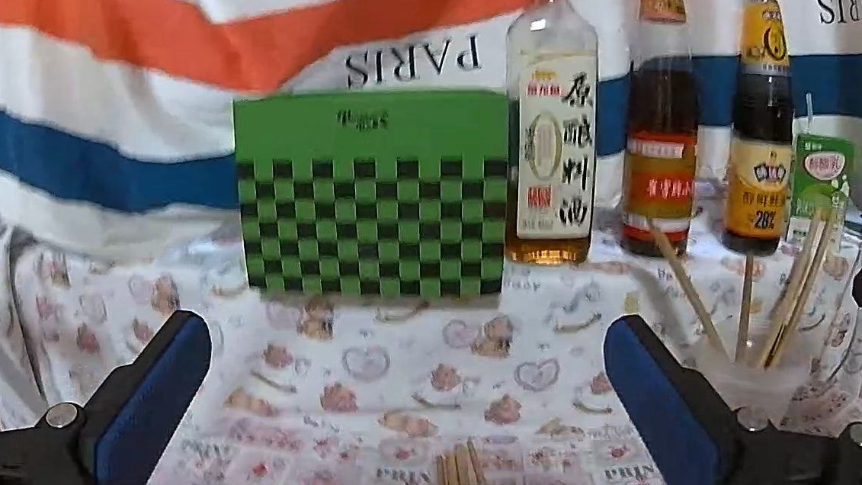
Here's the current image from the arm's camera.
I need the width of the green checkered box at column 370, row 195. Round it.

About 17 cm.

Quick one: depth of the green checkered box at column 370, row 195? Round it.

About 29 cm.

